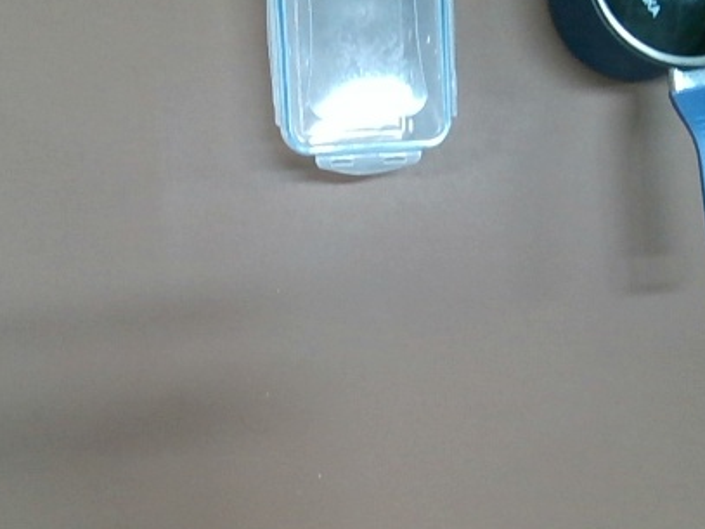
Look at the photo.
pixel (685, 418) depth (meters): 0.65
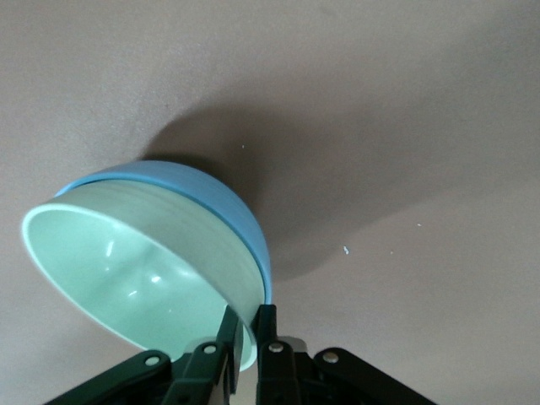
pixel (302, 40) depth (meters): 0.16
